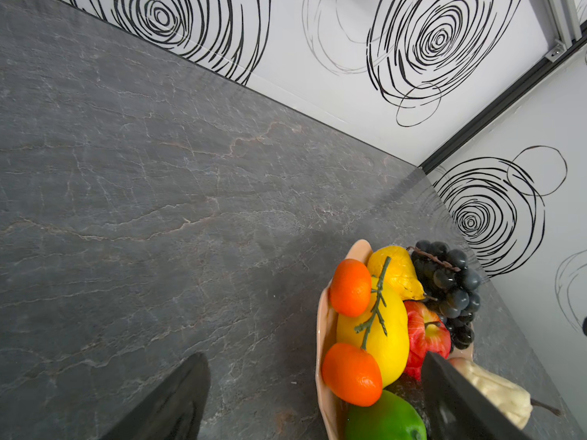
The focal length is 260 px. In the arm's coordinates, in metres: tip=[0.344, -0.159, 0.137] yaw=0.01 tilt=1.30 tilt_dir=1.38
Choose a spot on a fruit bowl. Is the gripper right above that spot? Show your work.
Fruit bowl: at (333, 409)
Spot straight below the gripper: (199, 422)
Gap right in the image ≈ 0.077 m
Gap up in the image ≈ 0.006 m
Image right, in the arm's axes = (cos(yaw), sin(yaw)) = (cos(0.01), sin(0.01)) = (1.000, 0.010)
Image up, in the arm's axes = (-sin(yaw), cos(yaw)) = (-0.010, 1.000)
Move = gap right × image right + gap up × image up = 0.077 × (1.000, 0.010) + 0.006 × (-0.010, 1.000) = (0.077, 0.007) m
Goal = tip + move = (0.344, -0.159) + (0.077, 0.007) = (0.421, -0.152) m
Distance to move = √(0.077² + 0.007²) = 0.077 m
Lined up (within 0.02 m)? 0.077 ≥ 0.02, so no
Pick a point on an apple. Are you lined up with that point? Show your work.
Apple: at (429, 334)
Spot straight below the gripper: (199, 422)
Gap right in the image ≈ 0.173 m
Gap up in the image ≈ 0.065 m
Image right, in the arm's axes = (cos(yaw), sin(yaw)) = (cos(0.01), sin(0.01)) = (1.000, 0.010)
Image up, in the arm's axes = (-sin(yaw), cos(yaw)) = (-0.010, 1.000)
Move = gap right × image right + gap up × image up = 0.173 × (1.000, 0.010) + 0.065 × (-0.010, 1.000) = (0.172, 0.067) m
Goal = tip + move = (0.344, -0.159) + (0.172, 0.067) = (0.516, -0.092) m
Distance to move = √(0.172² + 0.067²) = 0.185 m
Lined up (within 0.02 m)? 0.185 ≥ 0.02, so no
